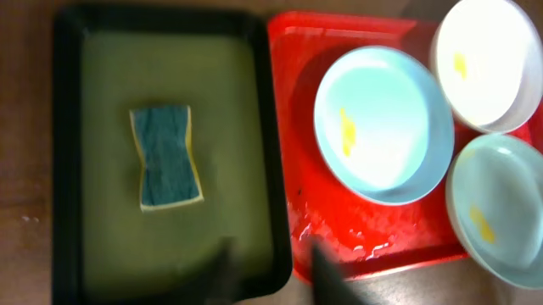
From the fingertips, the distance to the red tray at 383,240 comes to 10.5 inches.
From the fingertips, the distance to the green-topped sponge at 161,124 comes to 7.6 inches.
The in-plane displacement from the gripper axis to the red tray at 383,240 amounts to 5.1 inches right and 6.2 inches down.
